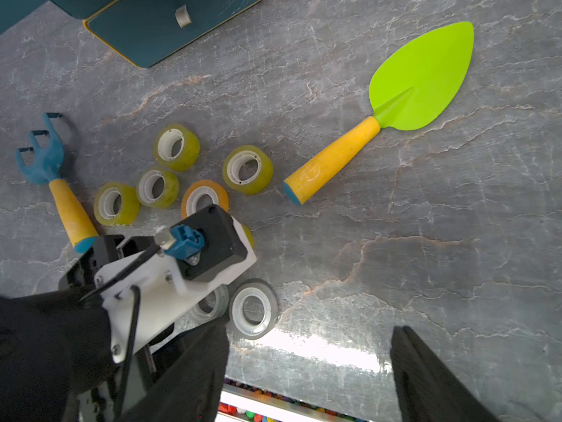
<question>Checking: how far is the point at [255, 65] from my camera right now?</question>
<answer>Roughly 29 cm.</answer>
<question>Checking: how far is the point at [226, 357] from my camera right now?</question>
<answer>Roughly 10 cm.</answer>
<question>Checking: how far is the point at [401, 237] from my camera right now?</question>
<answer>Roughly 21 cm.</answer>
<question>Checking: how far is the point at [366, 124] from my camera right now?</question>
<answer>Roughly 22 cm.</answer>
<question>Checking: how far is the point at [191, 263] from my camera right now?</question>
<answer>Roughly 14 cm.</answer>
<question>Checking: how far is the point at [243, 209] from my camera right now?</question>
<answer>Roughly 27 cm.</answer>
